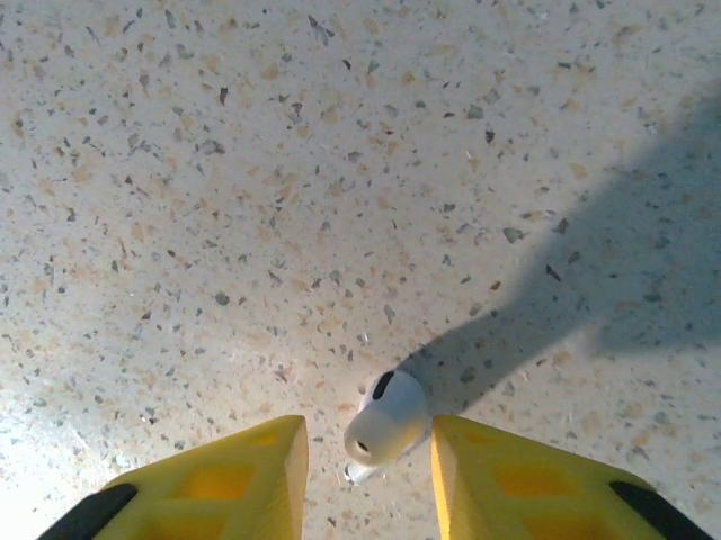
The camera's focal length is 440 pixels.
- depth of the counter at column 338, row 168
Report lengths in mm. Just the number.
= 98
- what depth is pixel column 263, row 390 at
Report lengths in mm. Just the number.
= 114
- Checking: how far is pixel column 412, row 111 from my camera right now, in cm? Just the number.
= 9.3
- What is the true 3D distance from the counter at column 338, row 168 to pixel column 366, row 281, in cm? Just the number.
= 2.7
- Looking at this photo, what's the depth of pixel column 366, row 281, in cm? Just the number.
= 10.3
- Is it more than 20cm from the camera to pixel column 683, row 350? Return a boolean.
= False
